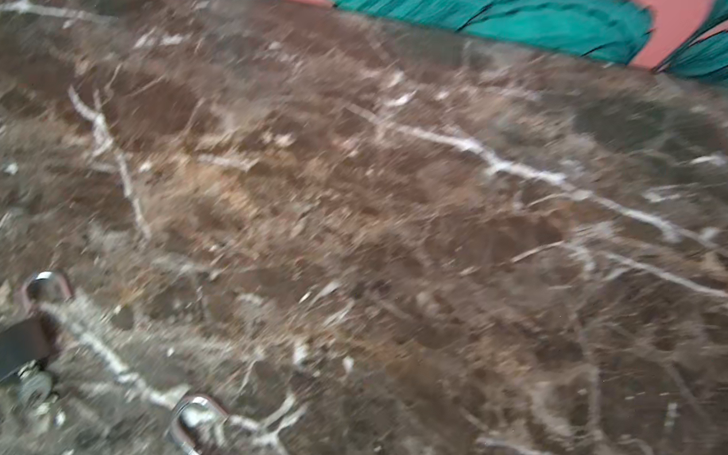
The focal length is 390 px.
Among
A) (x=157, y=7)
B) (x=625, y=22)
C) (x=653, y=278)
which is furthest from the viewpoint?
(x=625, y=22)

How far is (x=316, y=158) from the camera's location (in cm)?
31.1

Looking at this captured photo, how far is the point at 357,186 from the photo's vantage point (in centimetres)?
30.0

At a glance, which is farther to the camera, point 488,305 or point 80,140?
point 80,140

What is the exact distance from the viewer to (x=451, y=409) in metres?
0.223

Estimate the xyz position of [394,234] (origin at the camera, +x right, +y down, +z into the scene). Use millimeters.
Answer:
(20, 6, 282)

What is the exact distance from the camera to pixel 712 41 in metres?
0.416

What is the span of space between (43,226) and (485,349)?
31.2 centimetres

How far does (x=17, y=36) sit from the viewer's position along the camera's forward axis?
1.155 feet

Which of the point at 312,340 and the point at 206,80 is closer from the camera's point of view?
the point at 312,340

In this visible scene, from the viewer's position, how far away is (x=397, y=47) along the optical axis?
0.389 m

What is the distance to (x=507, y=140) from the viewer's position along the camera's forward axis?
0.340 m

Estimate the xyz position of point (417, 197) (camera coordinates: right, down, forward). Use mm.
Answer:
(38, -19, 301)

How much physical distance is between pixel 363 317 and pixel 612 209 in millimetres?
208

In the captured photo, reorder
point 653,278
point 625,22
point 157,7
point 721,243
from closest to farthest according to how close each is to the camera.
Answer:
point 653,278
point 721,243
point 157,7
point 625,22

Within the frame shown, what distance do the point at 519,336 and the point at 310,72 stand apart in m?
0.267

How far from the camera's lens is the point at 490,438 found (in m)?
0.218

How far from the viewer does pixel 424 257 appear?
0.900 ft

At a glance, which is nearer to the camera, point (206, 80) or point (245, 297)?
point (245, 297)

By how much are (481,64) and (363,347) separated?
0.278m

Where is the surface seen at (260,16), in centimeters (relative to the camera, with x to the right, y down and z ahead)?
(-10.3, -19.1, 39.6)

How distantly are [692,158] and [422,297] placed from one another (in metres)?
0.260

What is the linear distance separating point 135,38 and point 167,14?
4.2cm
